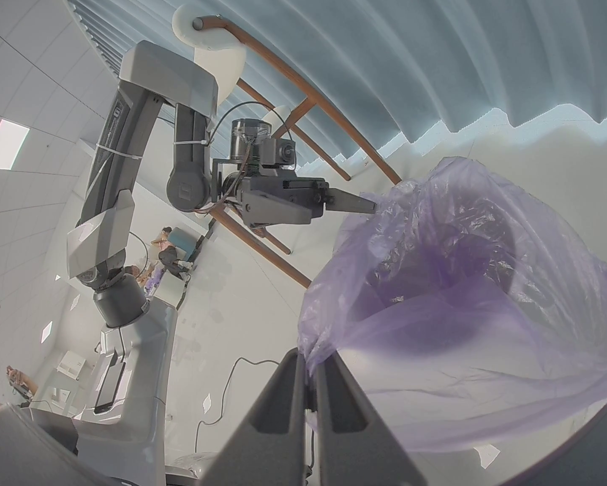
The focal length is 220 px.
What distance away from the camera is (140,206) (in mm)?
3460

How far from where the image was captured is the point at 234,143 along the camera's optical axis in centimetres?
27.5

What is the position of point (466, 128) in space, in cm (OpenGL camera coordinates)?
(48.9, 34.2, -50.7)

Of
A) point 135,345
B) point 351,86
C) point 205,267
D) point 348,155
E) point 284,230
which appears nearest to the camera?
point 135,345

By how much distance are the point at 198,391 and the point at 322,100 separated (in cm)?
142.0

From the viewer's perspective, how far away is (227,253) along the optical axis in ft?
6.586

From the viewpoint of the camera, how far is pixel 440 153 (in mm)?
581

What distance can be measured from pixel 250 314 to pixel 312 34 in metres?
1.154

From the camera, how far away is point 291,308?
30.06 inches

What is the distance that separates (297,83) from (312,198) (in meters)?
0.398

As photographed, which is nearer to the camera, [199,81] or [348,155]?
[199,81]

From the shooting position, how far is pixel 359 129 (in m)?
0.805

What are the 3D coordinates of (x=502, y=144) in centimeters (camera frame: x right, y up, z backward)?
(51.2, 25.3, -40.1)

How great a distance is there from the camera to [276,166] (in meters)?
0.239

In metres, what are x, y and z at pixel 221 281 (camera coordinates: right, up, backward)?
(-0.661, -0.308, -1.696)

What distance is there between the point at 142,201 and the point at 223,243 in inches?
92.45

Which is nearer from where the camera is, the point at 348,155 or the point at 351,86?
the point at 351,86

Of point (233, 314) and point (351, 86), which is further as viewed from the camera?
point (233, 314)

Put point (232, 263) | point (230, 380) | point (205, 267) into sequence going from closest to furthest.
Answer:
point (230, 380), point (232, 263), point (205, 267)

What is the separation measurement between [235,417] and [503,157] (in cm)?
117.2

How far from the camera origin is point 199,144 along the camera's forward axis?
0.258 metres

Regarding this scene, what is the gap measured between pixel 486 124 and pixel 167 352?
0.919 m

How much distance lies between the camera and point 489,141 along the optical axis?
0.441 meters
